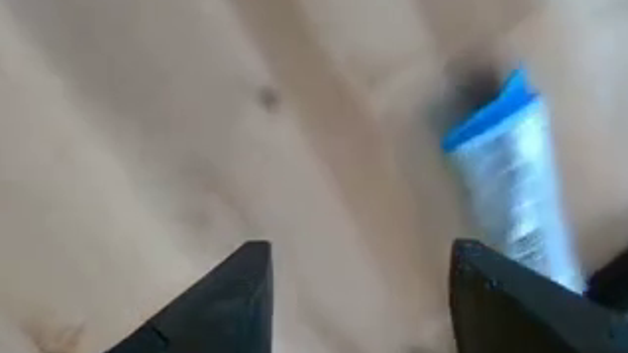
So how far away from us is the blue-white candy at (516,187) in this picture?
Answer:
194 millimeters
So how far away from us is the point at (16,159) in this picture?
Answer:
150 millimeters
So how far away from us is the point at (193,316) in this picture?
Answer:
76 millimeters
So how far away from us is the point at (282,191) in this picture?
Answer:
178 millimeters
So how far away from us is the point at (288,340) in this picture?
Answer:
197 millimeters
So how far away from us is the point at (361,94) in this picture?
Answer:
176 millimeters
